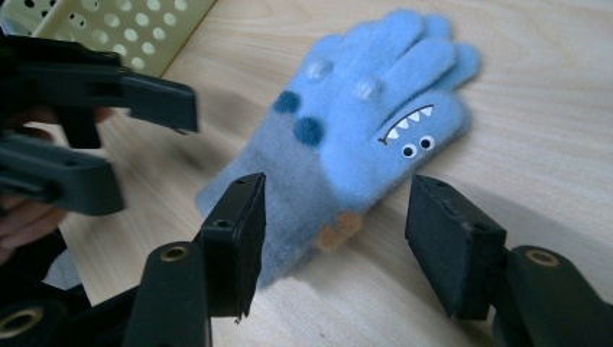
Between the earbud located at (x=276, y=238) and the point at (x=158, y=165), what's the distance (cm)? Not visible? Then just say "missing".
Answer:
missing
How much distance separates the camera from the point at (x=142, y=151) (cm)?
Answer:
24.9 centimetres
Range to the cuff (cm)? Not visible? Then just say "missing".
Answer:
12.9 centimetres
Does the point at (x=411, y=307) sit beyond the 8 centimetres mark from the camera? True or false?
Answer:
true
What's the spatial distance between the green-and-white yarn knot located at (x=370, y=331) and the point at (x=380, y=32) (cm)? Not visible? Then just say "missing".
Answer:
missing
